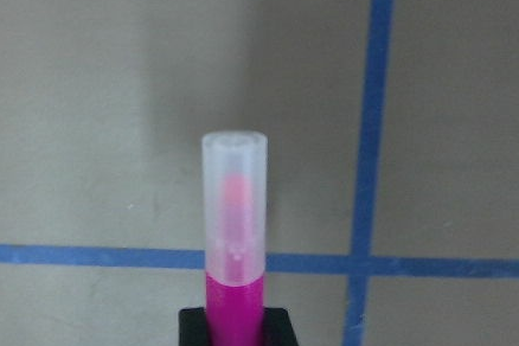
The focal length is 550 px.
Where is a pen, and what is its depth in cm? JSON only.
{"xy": [232, 154], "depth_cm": 13.7}
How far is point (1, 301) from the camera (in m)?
0.283
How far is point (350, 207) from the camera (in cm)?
26.5
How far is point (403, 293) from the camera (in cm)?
27.3
